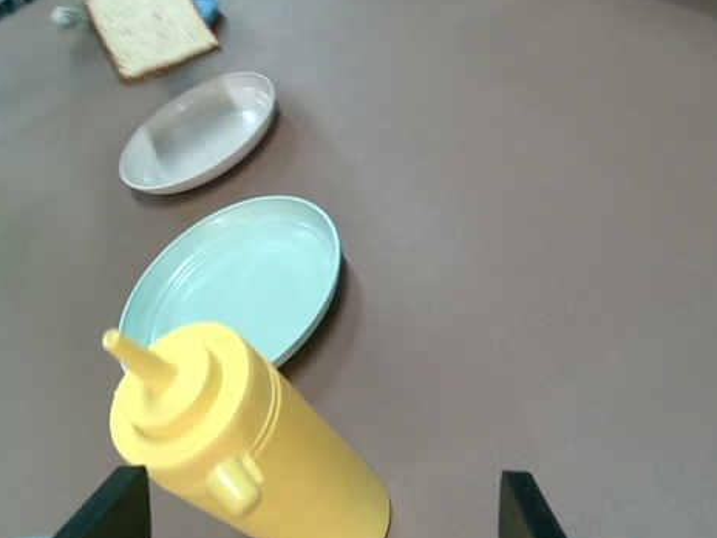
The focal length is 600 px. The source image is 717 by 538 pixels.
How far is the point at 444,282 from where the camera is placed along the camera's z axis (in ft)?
1.40

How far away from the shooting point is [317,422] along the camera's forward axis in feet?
0.88

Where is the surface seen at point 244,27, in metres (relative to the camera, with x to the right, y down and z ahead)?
(-0.168, -0.358, 0.883)

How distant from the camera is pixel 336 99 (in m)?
0.65

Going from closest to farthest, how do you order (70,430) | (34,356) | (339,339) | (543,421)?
(543,421)
(339,339)
(70,430)
(34,356)

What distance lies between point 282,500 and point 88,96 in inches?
34.71

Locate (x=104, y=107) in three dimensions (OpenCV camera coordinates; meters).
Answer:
(-0.377, -0.240, 0.890)

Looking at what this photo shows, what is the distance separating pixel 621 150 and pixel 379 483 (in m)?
0.30

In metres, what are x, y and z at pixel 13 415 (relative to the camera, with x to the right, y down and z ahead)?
(-0.297, 0.126, 0.517)

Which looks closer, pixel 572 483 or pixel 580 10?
pixel 572 483

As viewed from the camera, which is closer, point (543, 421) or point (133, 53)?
point (543, 421)

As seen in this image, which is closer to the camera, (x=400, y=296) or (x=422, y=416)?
(x=422, y=416)

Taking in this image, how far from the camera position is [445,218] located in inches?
18.41

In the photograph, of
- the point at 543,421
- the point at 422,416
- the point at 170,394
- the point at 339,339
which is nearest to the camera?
the point at 170,394

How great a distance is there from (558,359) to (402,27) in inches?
19.21

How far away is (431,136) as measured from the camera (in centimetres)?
54.3

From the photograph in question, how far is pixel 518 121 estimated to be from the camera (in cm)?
51.1

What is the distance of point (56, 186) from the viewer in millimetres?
778

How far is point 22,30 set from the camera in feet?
4.58

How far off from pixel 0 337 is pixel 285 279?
1.076 feet

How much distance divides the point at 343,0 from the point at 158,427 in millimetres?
734

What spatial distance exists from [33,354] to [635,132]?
1.834 feet

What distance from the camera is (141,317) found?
505mm
